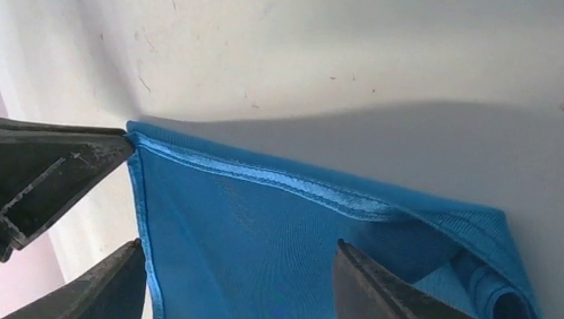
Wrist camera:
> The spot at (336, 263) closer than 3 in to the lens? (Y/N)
N
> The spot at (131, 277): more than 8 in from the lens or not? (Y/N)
N
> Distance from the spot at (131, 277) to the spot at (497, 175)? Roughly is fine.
Around 4 in
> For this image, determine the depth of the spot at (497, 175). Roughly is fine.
Around 5 in
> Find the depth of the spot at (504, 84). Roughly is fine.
Around 4 in
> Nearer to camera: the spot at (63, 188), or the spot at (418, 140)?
The spot at (418, 140)
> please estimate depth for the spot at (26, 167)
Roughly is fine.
Around 10 in
